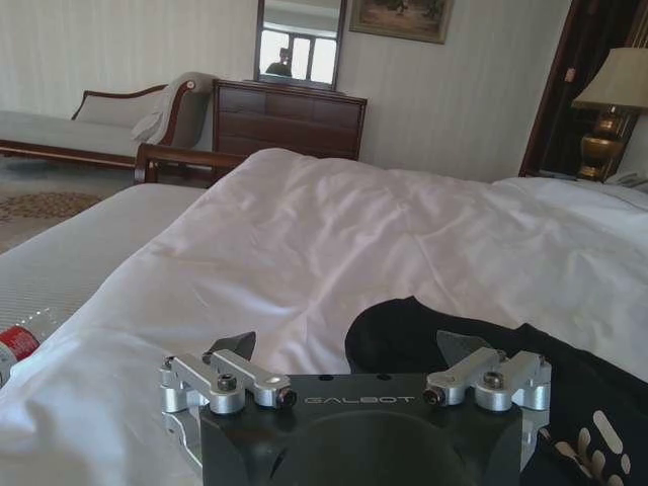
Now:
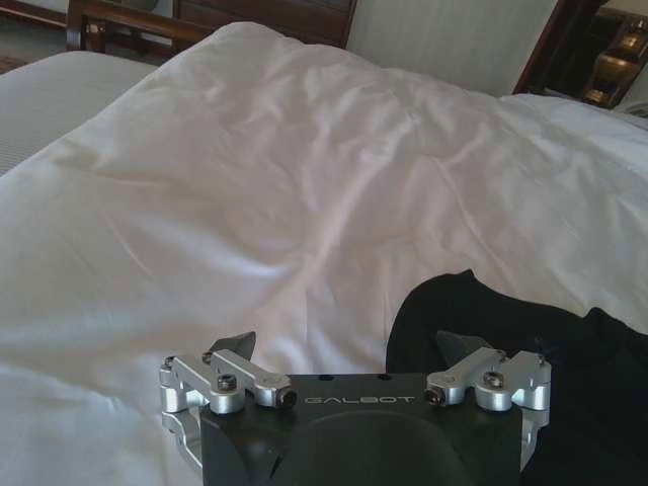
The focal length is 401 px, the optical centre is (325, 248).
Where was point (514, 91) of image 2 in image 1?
[520, 175]
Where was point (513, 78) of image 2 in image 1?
[516, 164]
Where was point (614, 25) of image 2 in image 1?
[596, 112]
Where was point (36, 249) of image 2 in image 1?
[150, 295]
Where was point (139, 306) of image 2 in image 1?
[205, 325]
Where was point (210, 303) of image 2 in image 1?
[246, 327]
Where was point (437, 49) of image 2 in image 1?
[442, 147]
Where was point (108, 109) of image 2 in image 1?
[177, 221]
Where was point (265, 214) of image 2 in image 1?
[283, 279]
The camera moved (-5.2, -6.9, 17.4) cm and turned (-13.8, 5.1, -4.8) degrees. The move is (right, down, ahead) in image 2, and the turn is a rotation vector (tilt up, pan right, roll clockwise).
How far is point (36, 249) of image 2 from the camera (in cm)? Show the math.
Same point in image 1: (150, 295)
Lens distortion: small
Without the rotation = (150, 295) rotated by (13.8, -5.1, 4.8) degrees = (105, 181)
Parallax in x = 105 - 36 = 69 px
Pixels from centre = 105 - 325 = -220 px
Depth = (focal length * move right - pixels from centre * move ahead) / parallax = (401 * (-5.2) - (-220) * 17.4) / 69 = (-2085.2 - (-3828)) / 69 = 1742.8 / 69 = 25.3 cm
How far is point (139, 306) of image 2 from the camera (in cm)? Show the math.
Same point in image 1: (205, 325)
Lens distortion: small
Without the rotation = (205, 325) rotated by (13.8, -5.1, 4.8) degrees = (165, 216)
Parallax in y = 216 - 306 = -90 px
Pixels from centre = 216 - 248 = -32 px
Depth = (focal length * move down - pixels from centre * move ahead) / parallax = (401 * (-6.9) - (-32) * 17.4) / (-90) = (-2766.9 - (-556.8)) / (-90) = -2210.1 / (-90) = 24.6 cm
